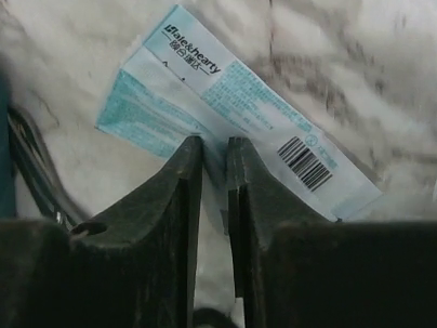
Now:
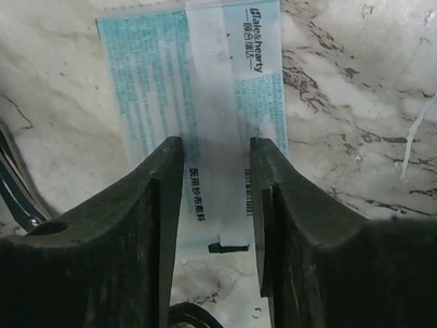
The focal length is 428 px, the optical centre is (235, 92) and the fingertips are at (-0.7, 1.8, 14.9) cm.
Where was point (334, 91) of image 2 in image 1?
[363, 104]
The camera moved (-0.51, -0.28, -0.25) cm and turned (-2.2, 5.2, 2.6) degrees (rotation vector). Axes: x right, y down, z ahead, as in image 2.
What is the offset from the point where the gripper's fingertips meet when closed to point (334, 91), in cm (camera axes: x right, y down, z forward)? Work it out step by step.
In image 1: (363, 104)
Lens distortion: small, but the point shifts too little to triangulate reliably
Depth by eye ≈ 15.1 cm
Right of the camera = (x - centre x) · depth / focal length = (334 - 235) · 15.1 / 428 = 3.5 cm
Down from the camera = (y - centre y) · depth / focal length = (91 - 92) · 15.1 / 428 = 0.0 cm
Offset = (right, down, depth) - fingertips = (3.5, 0.0, 15.1) - (-0.7, 1.8, 14.9) = (4.2, -1.8, 0.2) cm
Between the fingers? maybe
